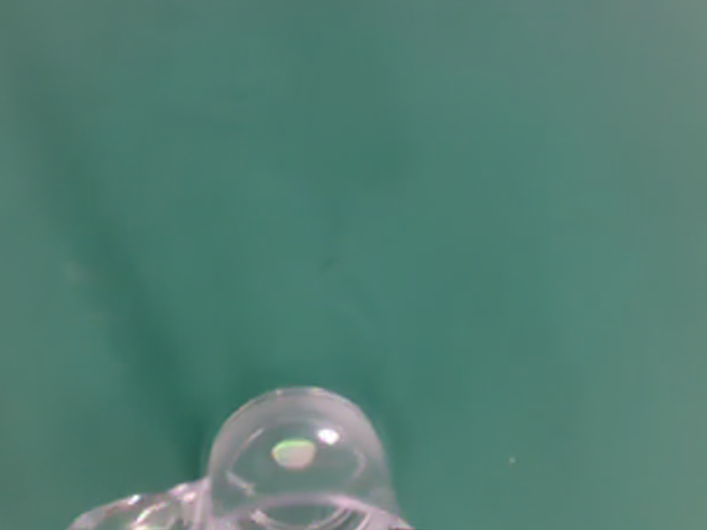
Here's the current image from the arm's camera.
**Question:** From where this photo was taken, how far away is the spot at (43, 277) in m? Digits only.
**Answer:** 0.408

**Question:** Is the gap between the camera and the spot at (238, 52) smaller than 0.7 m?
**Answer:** yep

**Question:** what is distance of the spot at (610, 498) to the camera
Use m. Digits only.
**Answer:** 0.446

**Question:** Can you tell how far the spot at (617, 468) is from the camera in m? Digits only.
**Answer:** 0.444

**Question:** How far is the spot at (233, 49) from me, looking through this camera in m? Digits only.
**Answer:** 0.397

